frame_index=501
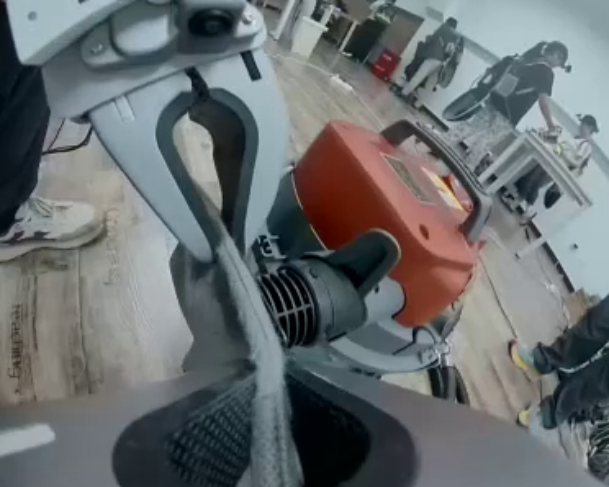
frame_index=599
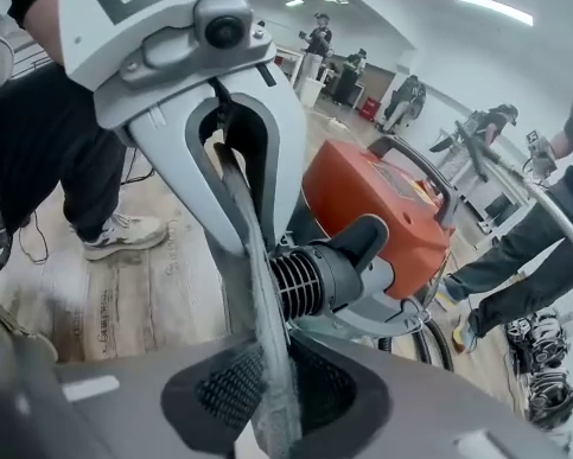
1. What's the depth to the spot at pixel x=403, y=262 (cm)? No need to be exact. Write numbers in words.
Fifteen centimetres
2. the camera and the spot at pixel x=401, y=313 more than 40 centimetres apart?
No
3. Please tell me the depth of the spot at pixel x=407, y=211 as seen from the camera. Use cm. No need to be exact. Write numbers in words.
Sixteen centimetres
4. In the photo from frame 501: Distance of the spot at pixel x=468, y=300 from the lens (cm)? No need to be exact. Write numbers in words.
Ninety-nine centimetres
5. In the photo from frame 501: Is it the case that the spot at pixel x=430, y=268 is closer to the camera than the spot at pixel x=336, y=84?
Yes
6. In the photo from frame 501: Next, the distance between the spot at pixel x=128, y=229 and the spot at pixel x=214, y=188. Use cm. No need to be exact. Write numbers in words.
Twenty-eight centimetres
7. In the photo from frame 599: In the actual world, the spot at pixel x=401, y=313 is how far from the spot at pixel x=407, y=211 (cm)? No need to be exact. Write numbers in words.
Twelve centimetres
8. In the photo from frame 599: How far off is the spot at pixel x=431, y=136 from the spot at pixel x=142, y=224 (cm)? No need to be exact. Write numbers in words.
Four hundred sixty-six centimetres
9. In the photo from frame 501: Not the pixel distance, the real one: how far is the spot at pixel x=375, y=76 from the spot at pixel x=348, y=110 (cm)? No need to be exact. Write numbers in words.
Two hundred ninety-nine centimetres
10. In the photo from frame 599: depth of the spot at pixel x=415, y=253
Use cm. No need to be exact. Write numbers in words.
Fifteen centimetres
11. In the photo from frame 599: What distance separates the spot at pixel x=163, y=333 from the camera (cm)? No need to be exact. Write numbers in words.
Thirty-four centimetres
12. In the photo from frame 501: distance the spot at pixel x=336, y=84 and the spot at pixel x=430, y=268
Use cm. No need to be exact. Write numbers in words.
Two hundred forty-five centimetres
